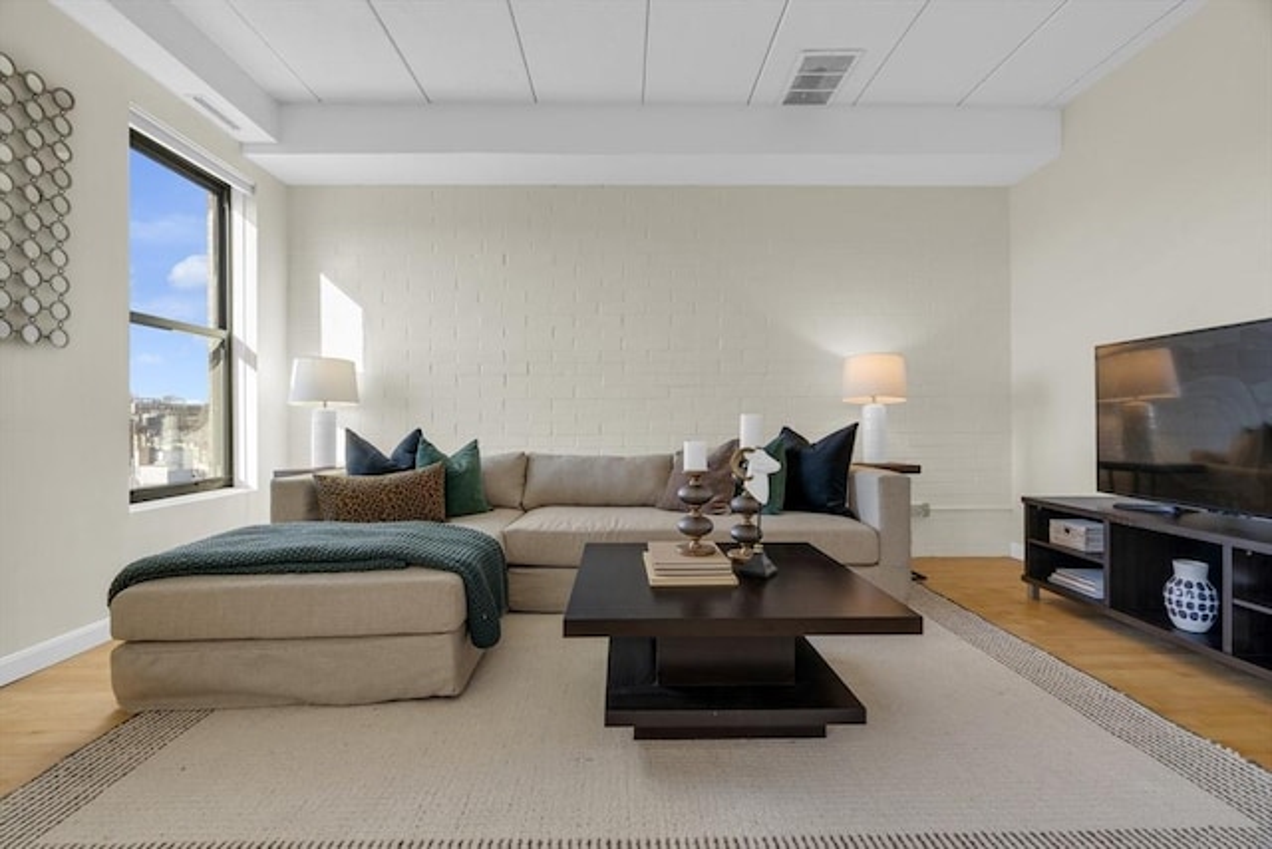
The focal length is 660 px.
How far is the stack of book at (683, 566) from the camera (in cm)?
204.9
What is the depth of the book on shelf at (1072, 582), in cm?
290.0
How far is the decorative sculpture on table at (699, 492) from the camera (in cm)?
216.4
